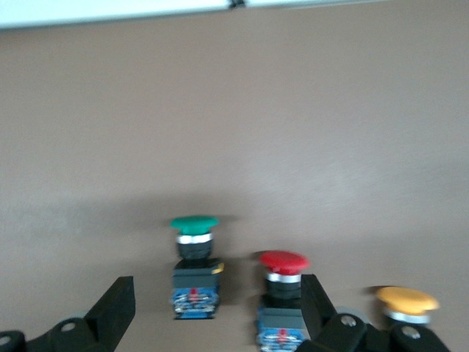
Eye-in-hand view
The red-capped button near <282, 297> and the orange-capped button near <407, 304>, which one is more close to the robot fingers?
The red-capped button
